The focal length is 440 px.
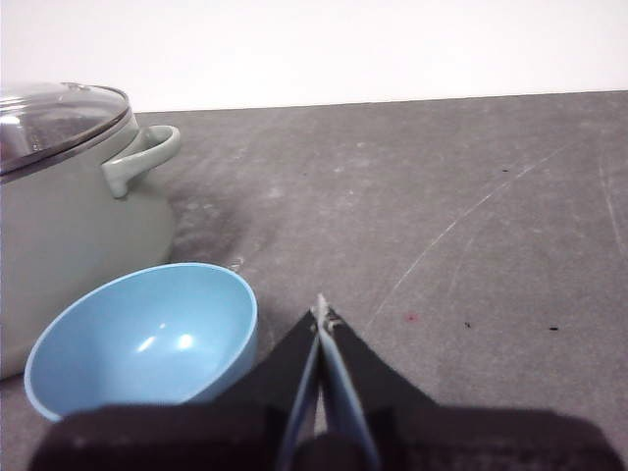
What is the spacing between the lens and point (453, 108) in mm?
682

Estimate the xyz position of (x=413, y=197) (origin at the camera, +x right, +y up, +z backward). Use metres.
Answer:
(0.094, 0.037, -0.454)

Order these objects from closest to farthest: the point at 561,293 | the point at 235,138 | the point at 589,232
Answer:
1. the point at 561,293
2. the point at 589,232
3. the point at 235,138

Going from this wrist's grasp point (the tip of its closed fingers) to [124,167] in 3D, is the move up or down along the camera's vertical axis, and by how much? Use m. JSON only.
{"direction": "up", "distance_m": 0.068}

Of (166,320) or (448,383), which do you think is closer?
(448,383)

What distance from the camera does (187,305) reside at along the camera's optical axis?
0.29 meters

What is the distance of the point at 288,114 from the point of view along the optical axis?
742 millimetres

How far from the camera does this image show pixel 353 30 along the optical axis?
701 mm

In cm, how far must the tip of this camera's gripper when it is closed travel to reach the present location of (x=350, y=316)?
18.5

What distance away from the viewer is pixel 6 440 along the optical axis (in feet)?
0.83

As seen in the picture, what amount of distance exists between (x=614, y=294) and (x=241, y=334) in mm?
255

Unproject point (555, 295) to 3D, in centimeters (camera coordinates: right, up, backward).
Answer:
(16.4, -4.3, -31.3)

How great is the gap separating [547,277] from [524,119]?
0.36 m

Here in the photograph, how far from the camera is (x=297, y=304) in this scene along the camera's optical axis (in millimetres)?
332

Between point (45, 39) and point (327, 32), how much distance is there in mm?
509

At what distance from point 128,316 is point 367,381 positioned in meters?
0.24

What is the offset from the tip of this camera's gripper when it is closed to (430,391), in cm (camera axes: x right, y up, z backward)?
(6.3, -6.5, -12.2)

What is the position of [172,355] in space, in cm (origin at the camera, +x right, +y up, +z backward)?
(-9.6, -7.8, -28.4)

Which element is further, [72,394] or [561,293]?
[561,293]

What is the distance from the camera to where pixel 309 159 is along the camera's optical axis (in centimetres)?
56.9

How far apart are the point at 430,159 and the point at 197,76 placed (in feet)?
1.55

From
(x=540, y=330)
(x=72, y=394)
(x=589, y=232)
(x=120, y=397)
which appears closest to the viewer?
(x=72, y=394)

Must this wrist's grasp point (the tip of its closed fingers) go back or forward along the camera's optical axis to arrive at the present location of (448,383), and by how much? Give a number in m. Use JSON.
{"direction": "forward", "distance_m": 0.126}

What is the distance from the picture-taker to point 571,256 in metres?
0.35

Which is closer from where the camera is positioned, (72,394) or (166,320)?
(72,394)

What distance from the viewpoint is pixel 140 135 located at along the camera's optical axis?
32.5cm

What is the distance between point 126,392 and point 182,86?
2.169ft
